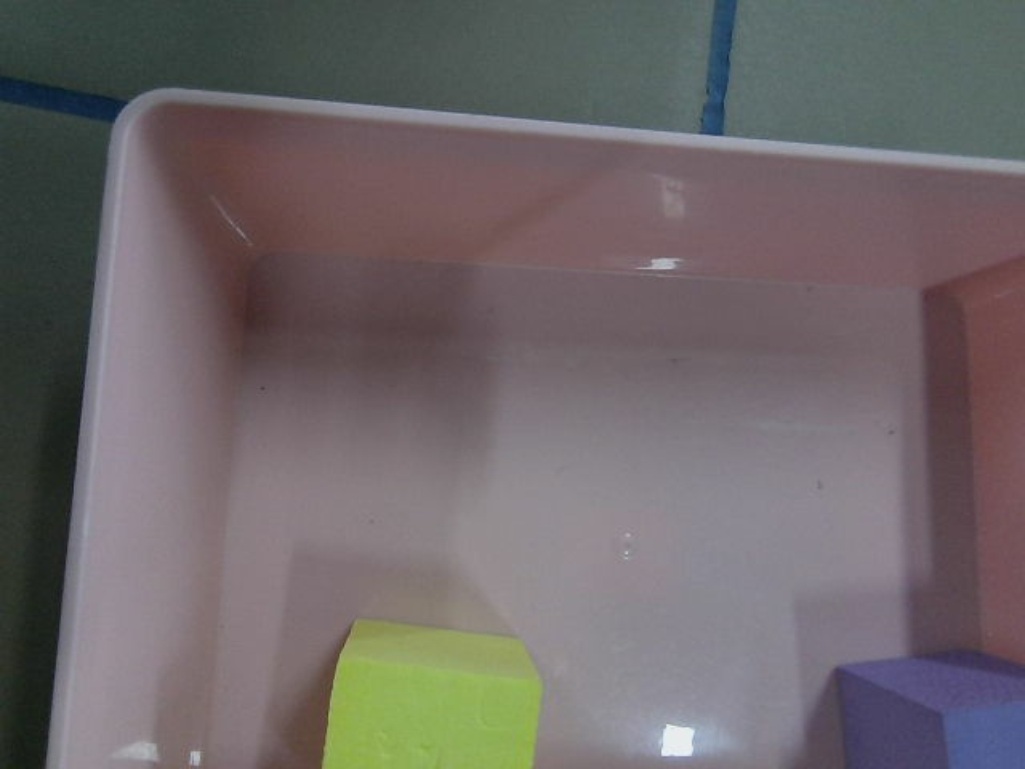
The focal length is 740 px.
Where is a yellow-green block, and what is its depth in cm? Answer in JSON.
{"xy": [425, 697], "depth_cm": 22.3}
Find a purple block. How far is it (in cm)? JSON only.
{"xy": [940, 712], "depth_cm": 24.0}
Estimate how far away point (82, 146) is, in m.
0.29
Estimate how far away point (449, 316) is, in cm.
29.9
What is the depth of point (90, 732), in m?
0.19
